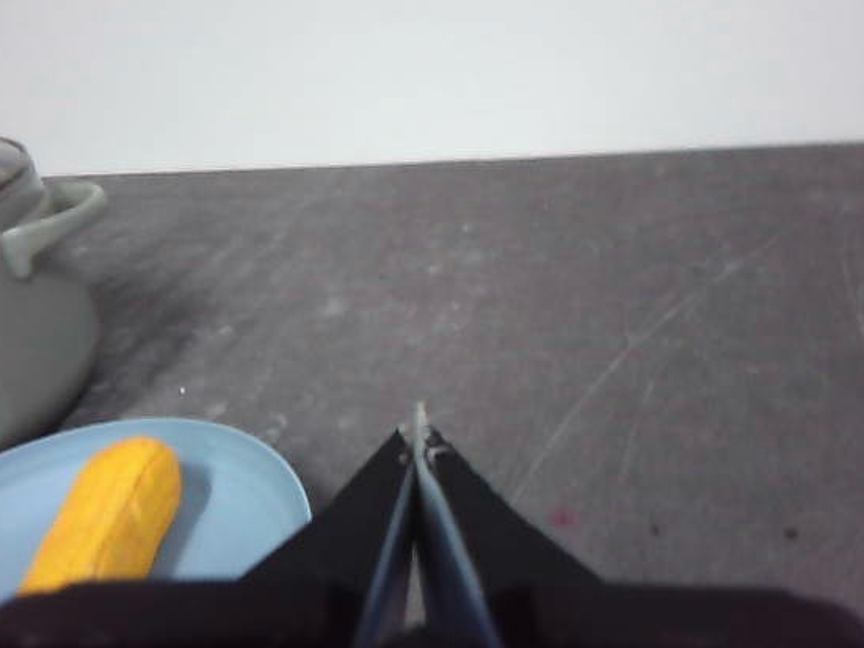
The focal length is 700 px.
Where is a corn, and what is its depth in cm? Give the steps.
Pixel: (105, 516)
Edges: (63, 504), (156, 551)
Span in the image = √((156 - 63)² + (551 - 504)²) = 104 px
Actual span ≈ 4.1 cm
Distance from the camera = focal length · actual span / span in the image = 700 · 4.1 / 104 = 27.6 cm
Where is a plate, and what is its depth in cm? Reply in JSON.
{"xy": [242, 476], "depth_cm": 33.2}
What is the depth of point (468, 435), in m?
0.359
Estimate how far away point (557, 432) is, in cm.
35.4
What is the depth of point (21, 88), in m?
0.813
